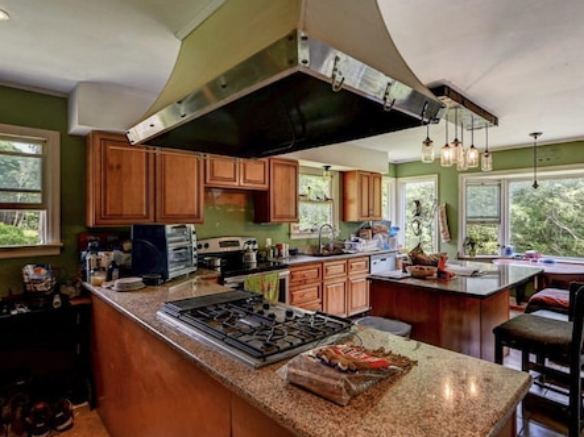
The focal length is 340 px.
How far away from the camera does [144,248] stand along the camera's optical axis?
107 inches

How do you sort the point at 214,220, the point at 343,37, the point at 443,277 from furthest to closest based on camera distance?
the point at 214,220
the point at 443,277
the point at 343,37

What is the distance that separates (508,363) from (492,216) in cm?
272

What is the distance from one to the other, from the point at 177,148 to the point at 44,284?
169cm

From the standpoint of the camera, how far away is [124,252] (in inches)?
122

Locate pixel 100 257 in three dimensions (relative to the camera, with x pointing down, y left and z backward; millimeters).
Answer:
(291, 1422, -2740)

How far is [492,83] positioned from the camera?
251 centimetres

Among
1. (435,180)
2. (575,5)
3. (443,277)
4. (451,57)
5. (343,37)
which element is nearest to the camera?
(343,37)

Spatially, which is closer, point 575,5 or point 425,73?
point 575,5

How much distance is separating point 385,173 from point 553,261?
269 cm

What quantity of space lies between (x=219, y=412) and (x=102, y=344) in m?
1.62

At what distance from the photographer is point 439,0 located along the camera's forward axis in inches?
61.9

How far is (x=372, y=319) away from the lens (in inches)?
97.3

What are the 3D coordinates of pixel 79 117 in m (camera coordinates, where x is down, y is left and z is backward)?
(-0.79, 1.63, -2.82)

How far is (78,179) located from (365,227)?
407 centimetres

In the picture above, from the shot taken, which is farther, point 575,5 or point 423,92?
point 575,5

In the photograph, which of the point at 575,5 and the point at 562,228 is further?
the point at 562,228

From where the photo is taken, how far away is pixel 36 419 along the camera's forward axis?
247 centimetres

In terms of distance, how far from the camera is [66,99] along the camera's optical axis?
10.2ft

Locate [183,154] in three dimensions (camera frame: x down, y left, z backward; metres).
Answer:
(-0.60, 0.98, -3.28)

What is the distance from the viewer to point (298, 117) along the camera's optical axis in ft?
5.35

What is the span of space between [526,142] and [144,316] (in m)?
5.11

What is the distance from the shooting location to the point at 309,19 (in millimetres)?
1003
